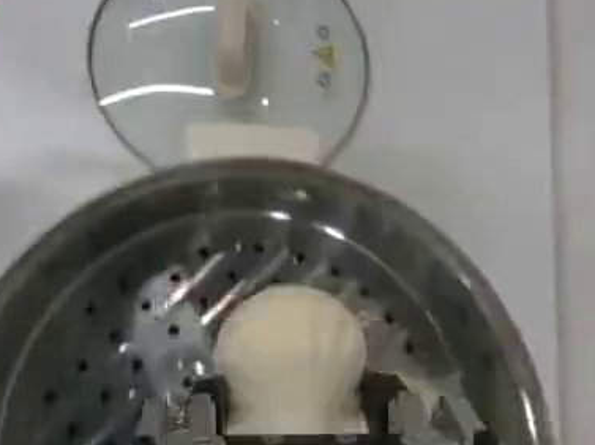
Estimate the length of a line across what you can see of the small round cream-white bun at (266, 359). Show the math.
Actual span ≈ 6.1 cm
Endpoints: (213, 359), (366, 359)
Apparent span = 366 - 213 = 153 px
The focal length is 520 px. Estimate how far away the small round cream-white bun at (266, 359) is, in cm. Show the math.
Depth = focal length × actual span / apparent span = 520 × 6.1 / 153 = 20.7 cm
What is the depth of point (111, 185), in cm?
49.0
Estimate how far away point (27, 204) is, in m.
0.479
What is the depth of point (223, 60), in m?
0.465
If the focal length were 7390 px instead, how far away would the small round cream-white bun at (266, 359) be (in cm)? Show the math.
Depth = focal length × actual span / apparent span = 7390 × 6.1 / 153 = 294.6 cm
